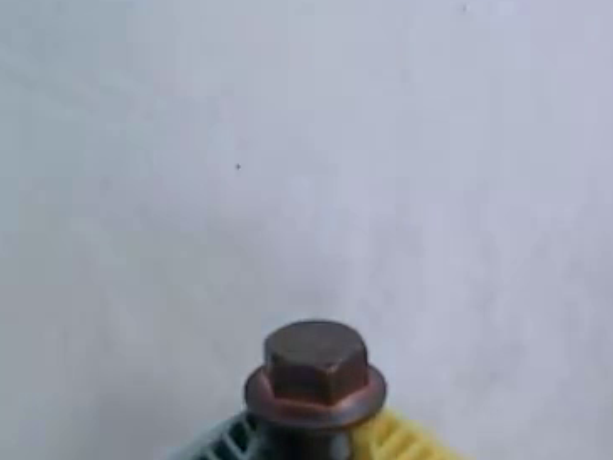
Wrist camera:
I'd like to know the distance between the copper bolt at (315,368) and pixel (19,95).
About 12 cm
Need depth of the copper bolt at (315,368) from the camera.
About 11 cm
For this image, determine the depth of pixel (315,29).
About 19 cm
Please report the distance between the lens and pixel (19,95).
About 20 cm
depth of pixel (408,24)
About 19 cm
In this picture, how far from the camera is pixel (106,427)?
About 17 cm
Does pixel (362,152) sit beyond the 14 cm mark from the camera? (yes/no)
Yes
